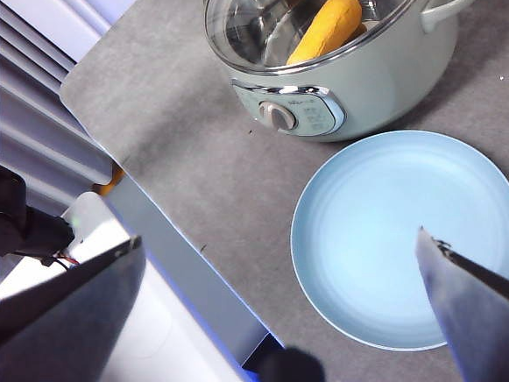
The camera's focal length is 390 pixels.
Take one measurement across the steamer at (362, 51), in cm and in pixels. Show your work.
Physical size ≈ 23.6 cm
Edge pixels: (213, 51), (453, 51)
Size in pixels = 453 - 213 = 240 px
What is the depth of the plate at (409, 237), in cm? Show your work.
Physical size ≈ 19.9 cm
Edge pixels: (319, 312), (489, 159)
Size in pixels = √((489 - 319)² + (312 - 159)²) = 229 px
Distance = focal length · physical size / size in pixels = 390 · 19.9 / 229 = 33.9 cm
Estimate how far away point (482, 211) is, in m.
0.343
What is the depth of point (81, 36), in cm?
133.6
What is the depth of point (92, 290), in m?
0.097
